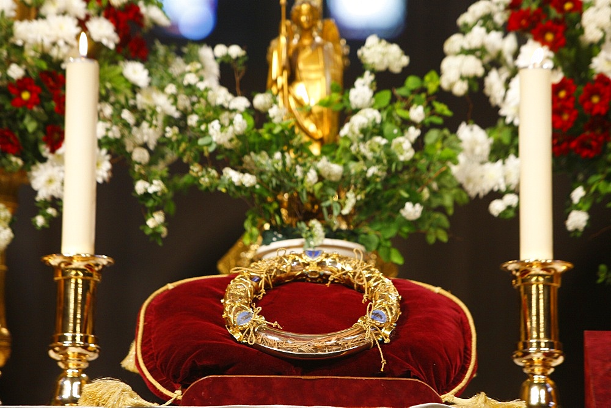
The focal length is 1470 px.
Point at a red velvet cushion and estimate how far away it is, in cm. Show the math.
Location: (302, 309)
Opposite edges: (138, 334), (473, 336)
Apparent size = √((473 − 138)² + (336 − 334)²) = 335 px
Physical size ≈ 45.8 cm
Distance from the camera = focal length × physical size ÷ apparent size = 1470 × 45.8 ÷ 335 = 201.0 cm
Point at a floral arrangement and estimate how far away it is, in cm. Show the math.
Location: (280, 158)
Opposite edges: (99, 118), (466, 195)
Apparent size = √((466 − 99)² + (195 − 118)²) = 375 px
Physical size ≈ 61.4 cm
Distance from the camera = focal length × physical size ÷ apparent size = 1470 × 61.4 ÷ 375 = 240.7 cm
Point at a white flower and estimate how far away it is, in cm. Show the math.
Location: (382, 55)
Opposite edges: (360, 47), (407, 64)
Apparent size = √((407 − 360)² + (64 − 47)²) = 50 px
Physical size ≈ 8.3 cm
Distance from the camera = focal length × physical size ÷ apparent size = 1470 × 8.3 ÷ 50 = 244.0 cm
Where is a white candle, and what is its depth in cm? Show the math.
Location: (79, 154)
Opposite edges: (77, 253), (83, 33)
Apparent size = √((83 − 77)² + (253 − 33)²) = 220 px
Physical size ≈ 29.0 cm
Distance from the camera = focal length × physical size ÷ apparent size = 1470 × 29.0 ÷ 220 = 193.8 cm
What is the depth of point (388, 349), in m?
1.98
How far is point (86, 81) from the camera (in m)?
1.97
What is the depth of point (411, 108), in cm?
242.6
